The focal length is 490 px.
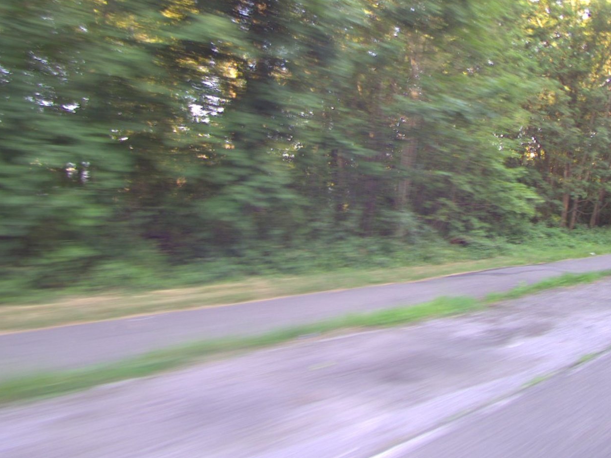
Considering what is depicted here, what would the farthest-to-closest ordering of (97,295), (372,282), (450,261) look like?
(450,261)
(372,282)
(97,295)

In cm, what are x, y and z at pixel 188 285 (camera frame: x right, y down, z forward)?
(-211, 99, 904)

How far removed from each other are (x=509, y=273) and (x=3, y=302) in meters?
10.3

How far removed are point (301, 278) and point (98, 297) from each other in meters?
3.81

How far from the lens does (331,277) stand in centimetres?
1005

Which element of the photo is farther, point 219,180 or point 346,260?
point 346,260

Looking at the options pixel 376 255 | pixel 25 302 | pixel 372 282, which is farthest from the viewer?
pixel 376 255

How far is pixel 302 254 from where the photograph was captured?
11083 mm

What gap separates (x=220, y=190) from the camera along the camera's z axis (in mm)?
9901

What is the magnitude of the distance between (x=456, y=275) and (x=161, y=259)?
6566 millimetres

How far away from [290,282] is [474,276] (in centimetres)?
452

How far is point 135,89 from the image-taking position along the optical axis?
8292 mm

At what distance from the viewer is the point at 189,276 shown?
350 inches

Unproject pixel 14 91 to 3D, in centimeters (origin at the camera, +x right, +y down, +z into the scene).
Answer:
(-411, -188, 707)

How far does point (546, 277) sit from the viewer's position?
10632 mm

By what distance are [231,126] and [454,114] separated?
6.01 m

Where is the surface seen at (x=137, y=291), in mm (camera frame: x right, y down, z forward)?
(-2793, 992, 8362)

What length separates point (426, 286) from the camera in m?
9.78

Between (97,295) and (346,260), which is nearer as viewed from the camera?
(97,295)

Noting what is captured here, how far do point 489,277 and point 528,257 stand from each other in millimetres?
4603

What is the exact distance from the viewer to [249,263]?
34.9ft

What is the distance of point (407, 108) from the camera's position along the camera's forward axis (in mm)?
11611

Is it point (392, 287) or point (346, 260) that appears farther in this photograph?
point (346, 260)
